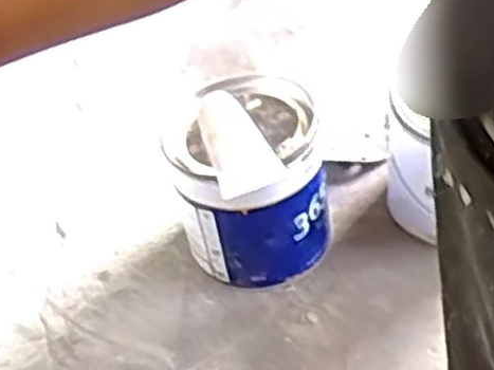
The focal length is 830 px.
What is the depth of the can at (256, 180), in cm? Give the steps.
Edge pixels: (245, 74), (245, 287)
Physical size ≈ 20.7 cm
Apparent size = 287 − 74 = 213 px
Depth = focal length × physical size ÷ apparent size = 830 × 20.7 ÷ 213 = 80.7 cm
